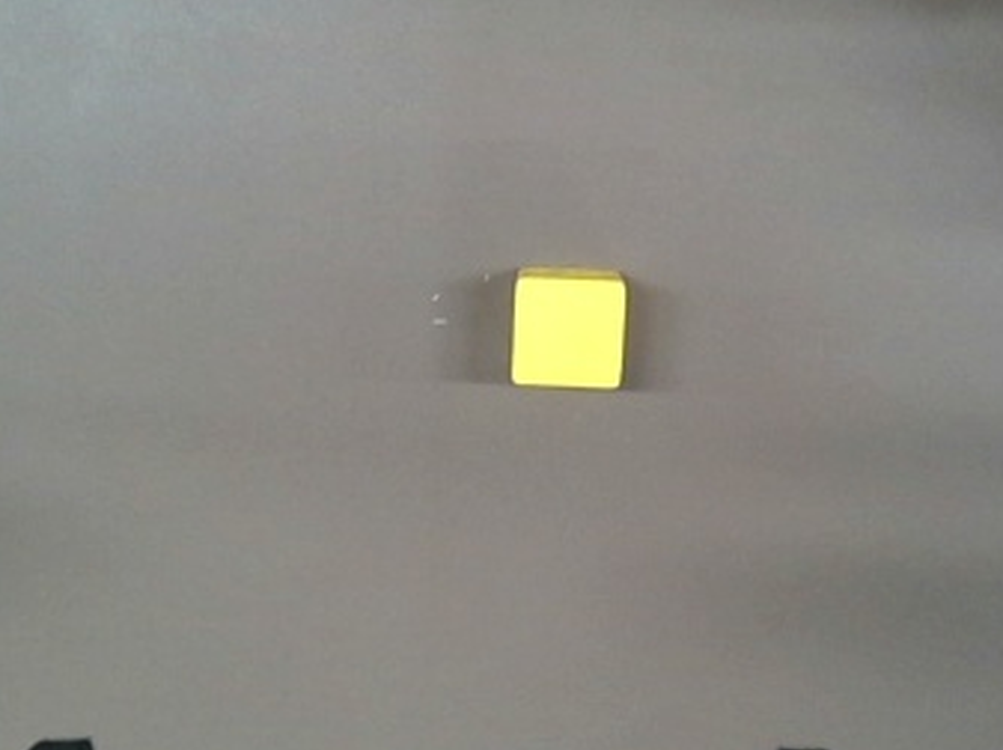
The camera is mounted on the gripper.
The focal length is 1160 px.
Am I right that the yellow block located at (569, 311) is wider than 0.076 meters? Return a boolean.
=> False
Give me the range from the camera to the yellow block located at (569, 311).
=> 519 millimeters.
